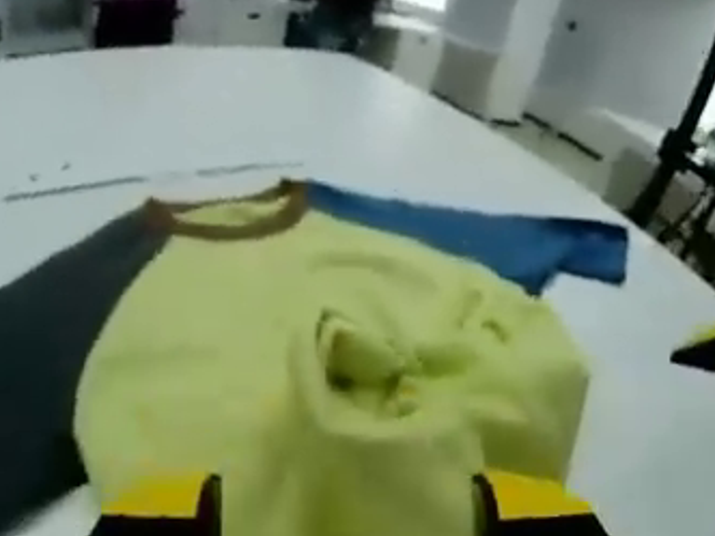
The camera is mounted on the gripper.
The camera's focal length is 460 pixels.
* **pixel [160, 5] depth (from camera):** 151.4 cm
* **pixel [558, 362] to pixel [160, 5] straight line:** 194.3 cm
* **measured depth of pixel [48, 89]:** 50.6 cm
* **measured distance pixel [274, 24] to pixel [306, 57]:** 154.6 cm
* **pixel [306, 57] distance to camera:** 94.2 cm
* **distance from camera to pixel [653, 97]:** 363.7 cm
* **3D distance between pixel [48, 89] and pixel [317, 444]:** 64.2 cm
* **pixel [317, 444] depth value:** 14.3 cm
